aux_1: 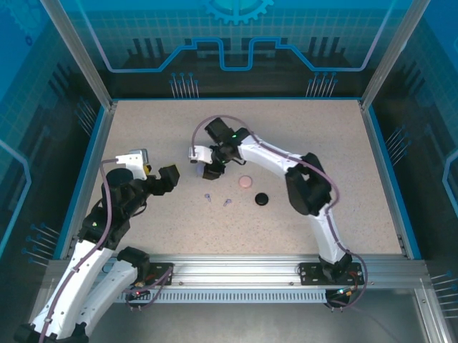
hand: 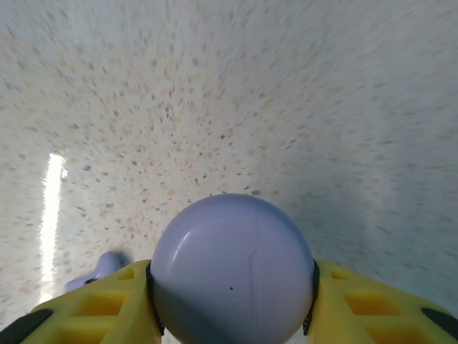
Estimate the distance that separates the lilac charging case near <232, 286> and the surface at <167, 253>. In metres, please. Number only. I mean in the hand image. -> 0.020
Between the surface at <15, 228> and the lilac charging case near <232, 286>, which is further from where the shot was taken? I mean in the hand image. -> surface at <15, 228>
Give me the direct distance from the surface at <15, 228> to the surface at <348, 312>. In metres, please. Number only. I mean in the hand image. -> 0.185
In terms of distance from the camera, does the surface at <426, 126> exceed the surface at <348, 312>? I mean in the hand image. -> yes
